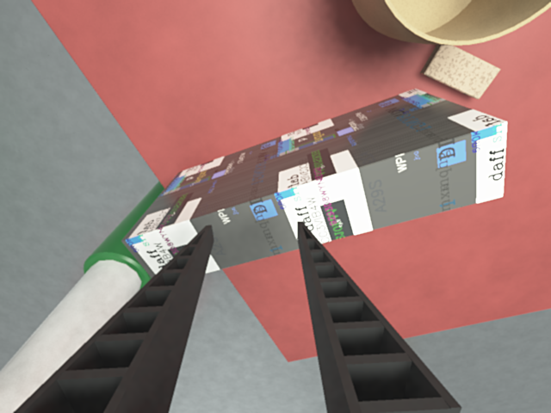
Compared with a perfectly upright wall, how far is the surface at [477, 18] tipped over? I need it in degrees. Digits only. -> 3
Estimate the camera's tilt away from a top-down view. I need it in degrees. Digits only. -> 31
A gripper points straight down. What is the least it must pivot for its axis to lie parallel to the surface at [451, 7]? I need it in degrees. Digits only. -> 90
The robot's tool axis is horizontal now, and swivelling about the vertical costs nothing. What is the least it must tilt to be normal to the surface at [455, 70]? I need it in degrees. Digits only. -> 90
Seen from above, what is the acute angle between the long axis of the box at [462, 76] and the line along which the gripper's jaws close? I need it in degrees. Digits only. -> 23
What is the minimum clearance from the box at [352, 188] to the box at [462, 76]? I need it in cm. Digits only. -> 1.2
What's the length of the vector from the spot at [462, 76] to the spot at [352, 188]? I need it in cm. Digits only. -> 17.0
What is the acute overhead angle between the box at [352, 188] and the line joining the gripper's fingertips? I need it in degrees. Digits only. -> 18
